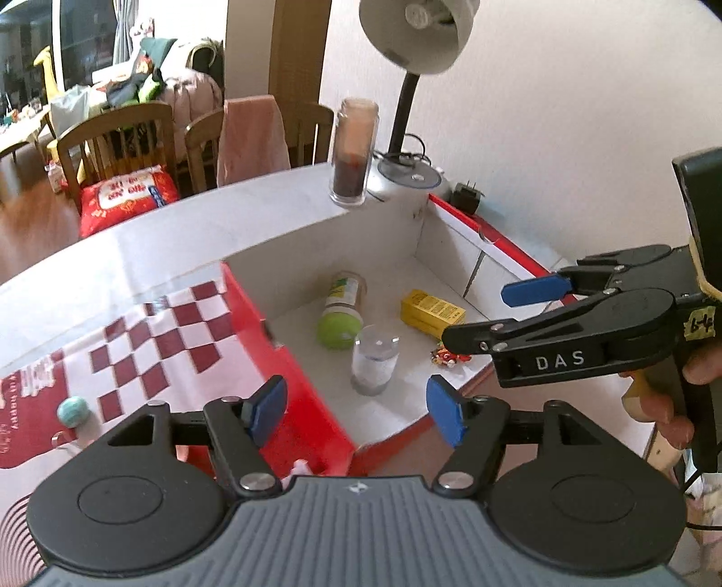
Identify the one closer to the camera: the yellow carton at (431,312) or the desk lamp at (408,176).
The yellow carton.

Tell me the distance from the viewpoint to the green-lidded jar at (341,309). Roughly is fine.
Approximately 13 in.

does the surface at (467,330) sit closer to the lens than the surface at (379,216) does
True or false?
True.

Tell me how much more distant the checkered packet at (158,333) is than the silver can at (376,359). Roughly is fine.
Approximately 2 in.

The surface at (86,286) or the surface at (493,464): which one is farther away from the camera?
The surface at (86,286).

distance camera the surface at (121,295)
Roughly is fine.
Approximately 14 in.

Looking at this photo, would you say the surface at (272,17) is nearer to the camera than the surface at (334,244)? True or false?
False.

